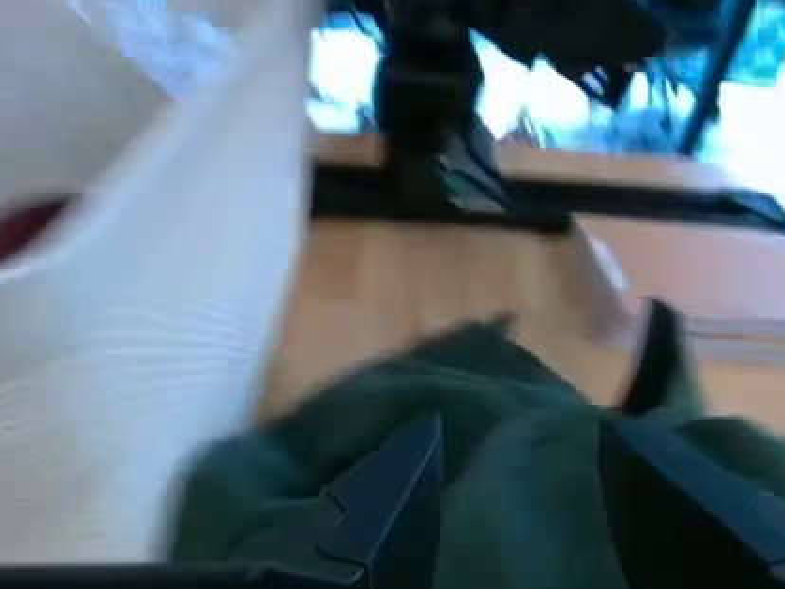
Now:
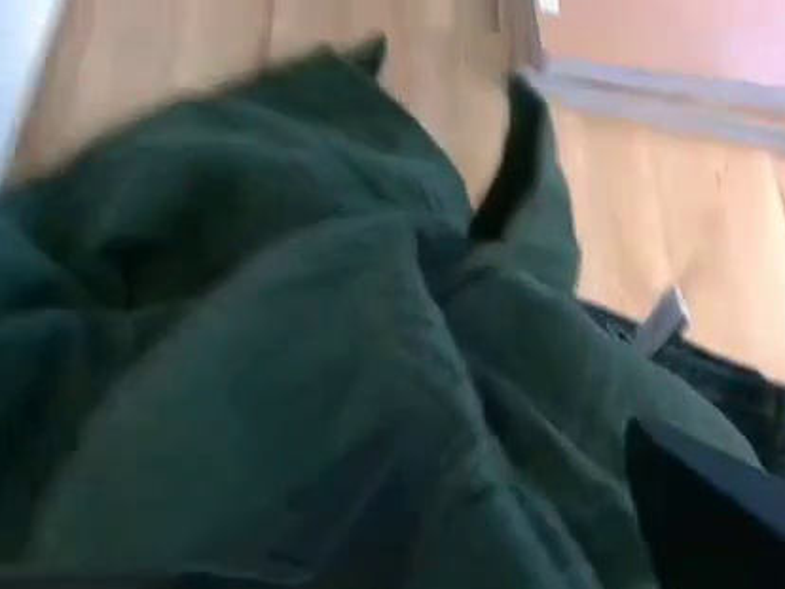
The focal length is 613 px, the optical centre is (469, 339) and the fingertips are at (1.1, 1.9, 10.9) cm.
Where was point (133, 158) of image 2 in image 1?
[344, 399]
